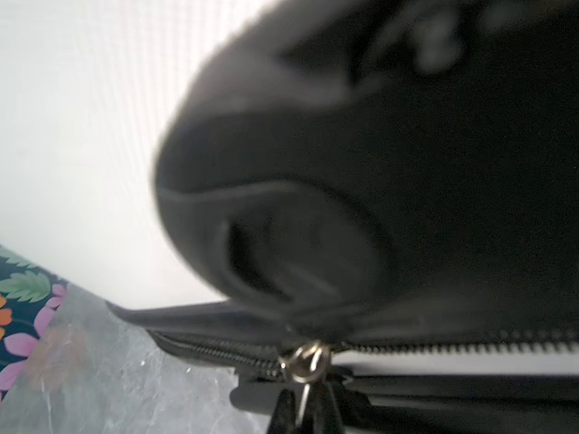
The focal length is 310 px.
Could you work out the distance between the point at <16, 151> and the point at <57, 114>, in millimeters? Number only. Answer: 18
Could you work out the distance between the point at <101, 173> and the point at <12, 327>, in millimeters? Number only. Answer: 625
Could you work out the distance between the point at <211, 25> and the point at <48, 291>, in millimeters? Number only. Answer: 679
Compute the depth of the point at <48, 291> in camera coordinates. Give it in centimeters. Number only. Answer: 56.2
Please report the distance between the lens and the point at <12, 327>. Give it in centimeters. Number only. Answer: 51.0
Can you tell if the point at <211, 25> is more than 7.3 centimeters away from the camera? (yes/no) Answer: no
